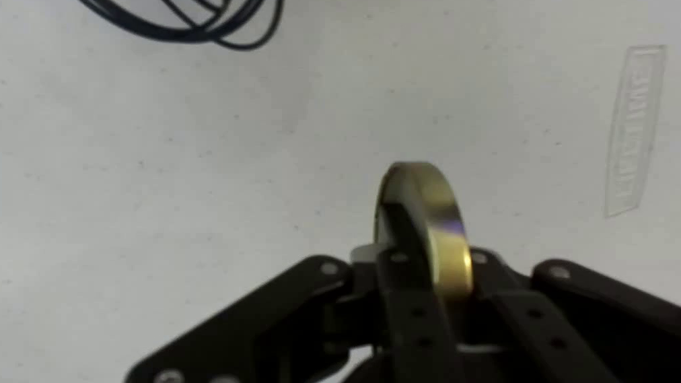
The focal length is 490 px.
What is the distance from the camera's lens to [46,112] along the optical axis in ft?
0.54

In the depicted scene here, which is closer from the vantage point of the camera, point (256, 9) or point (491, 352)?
point (491, 352)

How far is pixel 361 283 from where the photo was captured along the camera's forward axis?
124mm

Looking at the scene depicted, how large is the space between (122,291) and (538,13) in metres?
0.19

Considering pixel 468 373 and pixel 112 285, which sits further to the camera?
pixel 112 285

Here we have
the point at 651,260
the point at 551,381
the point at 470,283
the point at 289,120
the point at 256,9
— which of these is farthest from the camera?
the point at 651,260

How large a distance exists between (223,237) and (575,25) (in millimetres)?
154

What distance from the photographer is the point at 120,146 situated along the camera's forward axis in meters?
0.17

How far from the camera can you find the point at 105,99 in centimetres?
16.5

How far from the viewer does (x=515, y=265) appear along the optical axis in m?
0.23

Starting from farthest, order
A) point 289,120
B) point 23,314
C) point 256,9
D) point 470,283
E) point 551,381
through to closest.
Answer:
point 23,314, point 289,120, point 256,9, point 470,283, point 551,381

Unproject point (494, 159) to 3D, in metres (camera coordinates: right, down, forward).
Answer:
(0.062, -0.013, 0.201)

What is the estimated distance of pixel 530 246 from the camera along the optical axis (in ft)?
0.75

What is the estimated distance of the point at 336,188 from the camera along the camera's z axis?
0.644ft

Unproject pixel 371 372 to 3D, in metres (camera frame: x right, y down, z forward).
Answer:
(0.006, 0.033, 0.091)

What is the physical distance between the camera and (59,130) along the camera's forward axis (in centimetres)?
16.7

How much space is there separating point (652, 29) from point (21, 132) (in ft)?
0.75

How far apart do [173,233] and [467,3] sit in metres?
0.14

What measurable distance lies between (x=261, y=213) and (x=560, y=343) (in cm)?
12.8

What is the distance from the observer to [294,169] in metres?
0.19

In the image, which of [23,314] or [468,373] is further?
[23,314]

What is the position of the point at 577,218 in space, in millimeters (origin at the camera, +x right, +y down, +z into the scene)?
(105, 12, 223)

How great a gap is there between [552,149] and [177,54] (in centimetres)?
14.9
